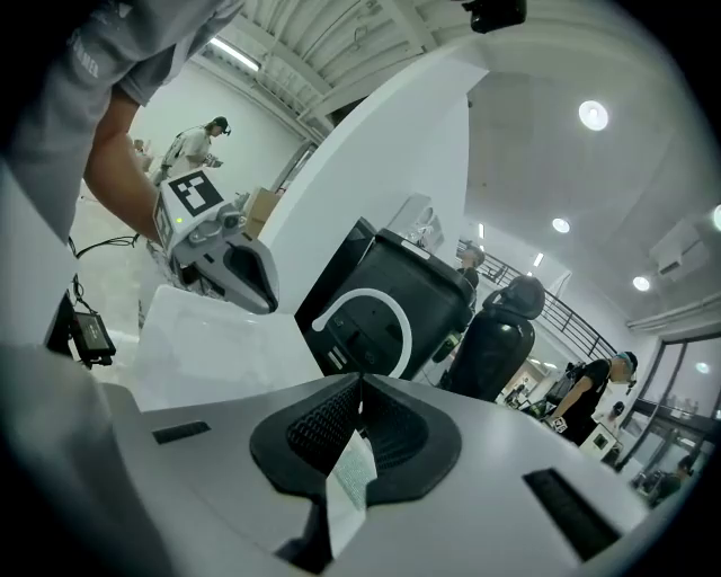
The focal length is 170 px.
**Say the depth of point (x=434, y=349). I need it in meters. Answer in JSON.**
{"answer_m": 0.653}

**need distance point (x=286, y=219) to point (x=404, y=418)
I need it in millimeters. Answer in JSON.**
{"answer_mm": 578}

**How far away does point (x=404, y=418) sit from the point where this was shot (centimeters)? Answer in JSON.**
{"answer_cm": 7.1}

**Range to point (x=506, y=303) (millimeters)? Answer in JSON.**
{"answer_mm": 519}

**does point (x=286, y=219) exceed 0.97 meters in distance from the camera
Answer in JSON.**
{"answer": false}

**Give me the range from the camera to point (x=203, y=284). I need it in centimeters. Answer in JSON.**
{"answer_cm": 16.7}

